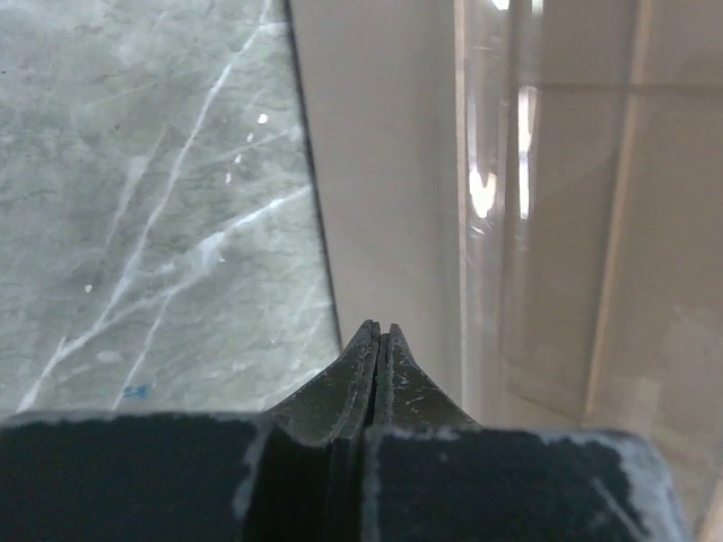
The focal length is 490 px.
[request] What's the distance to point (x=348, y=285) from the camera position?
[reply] I'd estimate 9.8 inches.
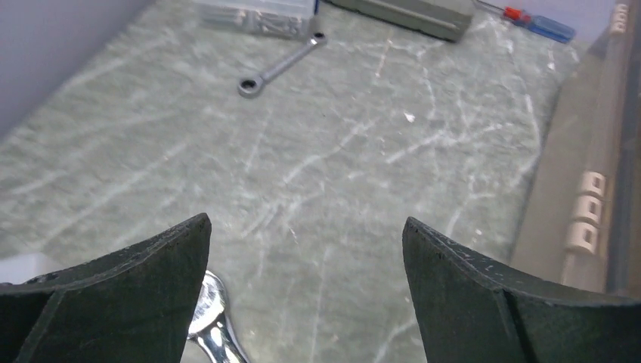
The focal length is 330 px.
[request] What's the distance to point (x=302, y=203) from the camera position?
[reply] I'd estimate 10.8 inches.
